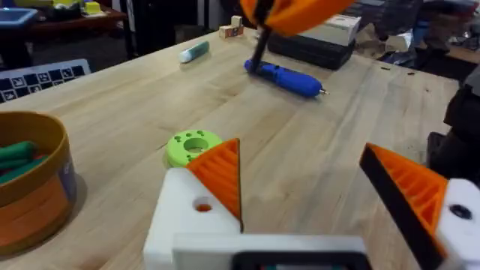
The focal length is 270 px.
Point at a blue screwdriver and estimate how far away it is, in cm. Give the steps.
Pixel: (295, 82)
Endpoints: (287, 89), (293, 70)
Apparent span = √((293 − 287)² + (89 − 70)²) = 20 px
Real span ≈ 4.6 cm
Distance from the camera = focal length × real span / apparent span = 270 × 4.6 / 20 = 62.1 cm
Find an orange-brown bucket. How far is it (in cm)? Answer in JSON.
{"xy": [37, 195], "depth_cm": 26.0}
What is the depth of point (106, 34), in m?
3.528
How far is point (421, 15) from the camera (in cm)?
150.0
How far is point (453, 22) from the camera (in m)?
1.488
